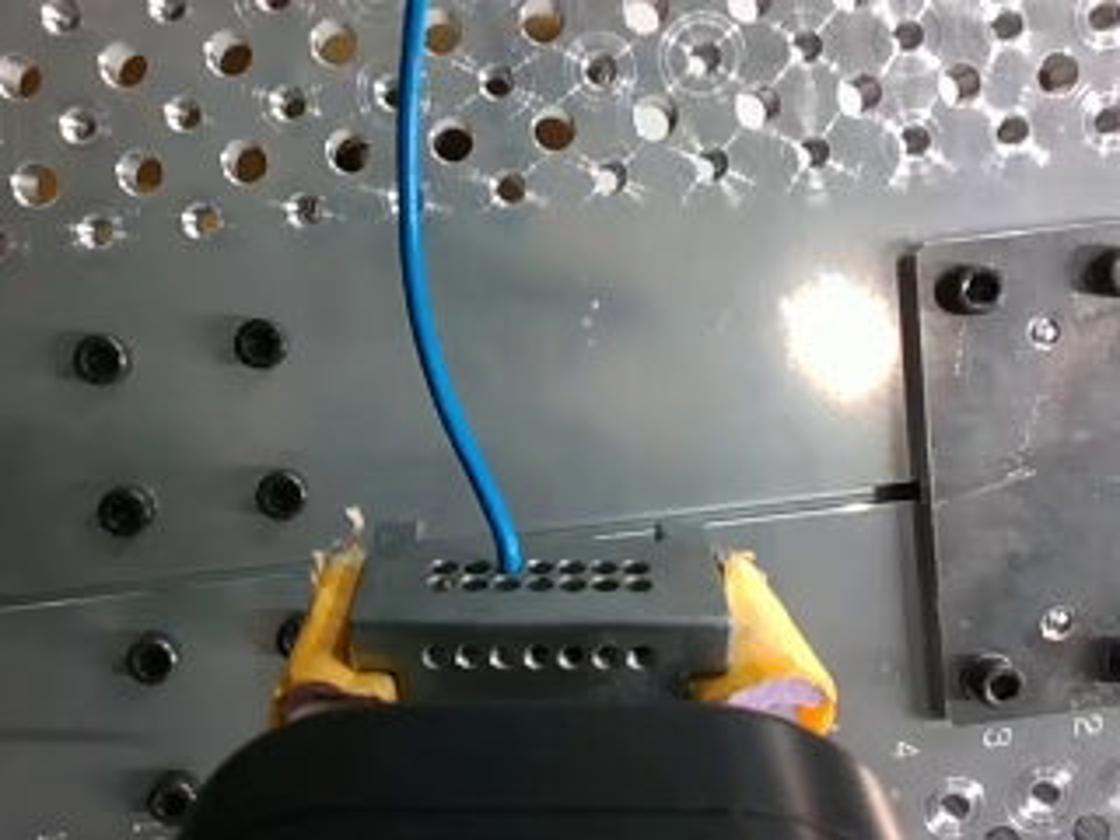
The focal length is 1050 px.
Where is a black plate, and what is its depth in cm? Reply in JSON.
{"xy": [1041, 474], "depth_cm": 21.4}
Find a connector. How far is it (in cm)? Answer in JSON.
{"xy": [540, 586], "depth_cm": 11.9}
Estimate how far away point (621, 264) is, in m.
0.21
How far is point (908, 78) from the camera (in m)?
0.21
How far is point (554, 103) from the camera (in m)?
0.20
